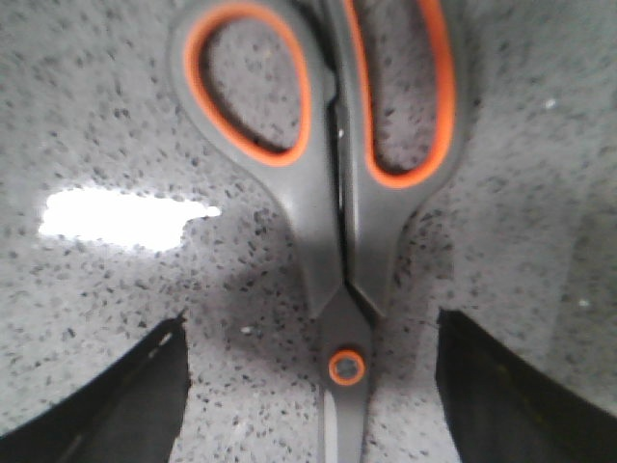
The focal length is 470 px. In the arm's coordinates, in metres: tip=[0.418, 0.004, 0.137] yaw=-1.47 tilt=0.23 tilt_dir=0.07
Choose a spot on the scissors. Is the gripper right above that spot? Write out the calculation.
Scissors: pixel (334, 222)
Spot straight below the gripper: (313, 320)
Gap right in the image ≈ 0.007 m
Gap up in the image ≈ 0.029 m
Image right, in the arm's axes = (cos(yaw), sin(yaw)) = (cos(-1.47), sin(-1.47)) = (0.101, -0.995)
Image up, in the arm's axes = (-sin(yaw), cos(yaw)) = (0.995, 0.101)
Move = gap right × image right + gap up × image up = 0.007 × (0.101, -0.995) + 0.029 × (0.995, 0.101) = (0.030, -0.004) m
Target = tip + move = (0.418, 0.004) + (0.030, -0.004) = (0.448, 0.000) m
Distance to move = √(0.030² + (-0.004)²) = 0.030 m
Lined up (within 0.02 m)? 0.030 ≥ 0.02, so no
